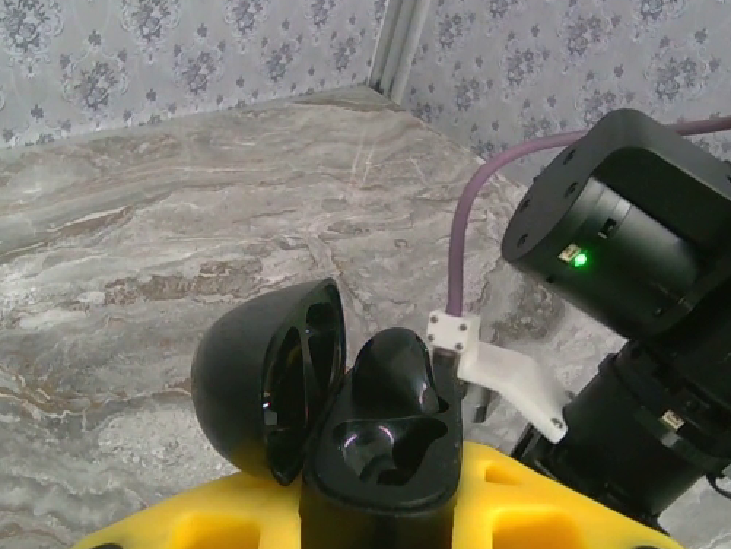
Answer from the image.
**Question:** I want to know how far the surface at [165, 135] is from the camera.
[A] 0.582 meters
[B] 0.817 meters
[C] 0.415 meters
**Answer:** A

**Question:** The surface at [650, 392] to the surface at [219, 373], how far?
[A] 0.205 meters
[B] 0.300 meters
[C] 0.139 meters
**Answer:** A

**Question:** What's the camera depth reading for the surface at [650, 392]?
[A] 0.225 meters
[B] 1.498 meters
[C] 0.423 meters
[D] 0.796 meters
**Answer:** A

